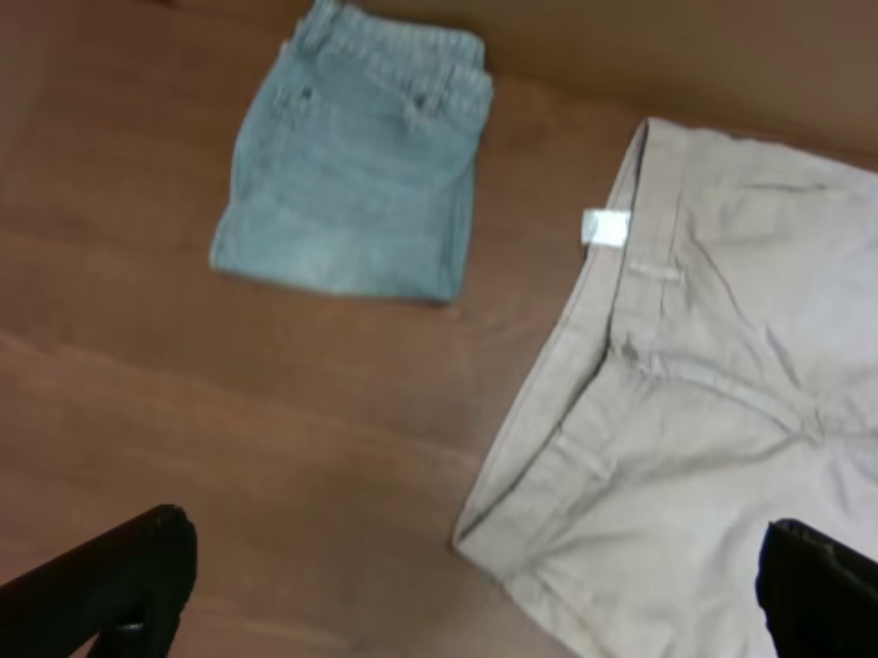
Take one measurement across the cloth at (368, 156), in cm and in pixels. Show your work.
Physical size ≈ 21.8 cm
Edges: (241, 127), (473, 180)
Apparent size = √((473 − 241)² + (180 − 127)²) = 238 px
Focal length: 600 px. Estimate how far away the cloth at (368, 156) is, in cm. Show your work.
Distance = focal length × physical size / apparent size = 600 × 21.8 / 238 = 55.0 cm
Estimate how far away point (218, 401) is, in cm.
51.4
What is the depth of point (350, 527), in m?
0.488
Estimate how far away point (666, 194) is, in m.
0.569
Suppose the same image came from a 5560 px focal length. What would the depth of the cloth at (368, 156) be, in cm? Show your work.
Distance = focal length × physical size / apparent size = 5560 × 21.8 / 238 = 509.3 cm
